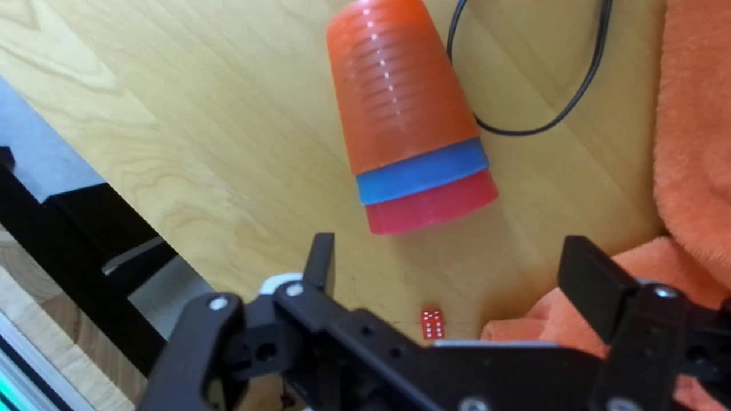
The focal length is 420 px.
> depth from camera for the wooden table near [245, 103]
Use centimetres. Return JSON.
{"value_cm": 28.2}
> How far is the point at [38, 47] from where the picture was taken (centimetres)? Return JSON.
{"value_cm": 28.9}
